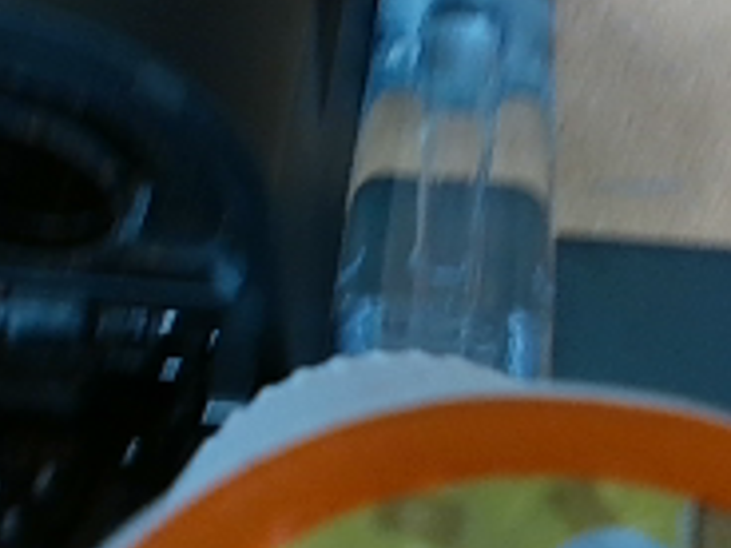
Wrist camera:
In camera coordinates, point column 145, row 105 has a depth of twenty-six centimetres.
In camera coordinates, point column 347, row 97 has a depth of forty-two centimetres.
In camera coordinates, point column 33, row 89 has a depth of twenty-six centimetres.
In camera coordinates, point column 486, row 264 has a depth of forty-three centimetres.
In camera coordinates, point column 212, row 21 has a depth of twenty-six centimetres.
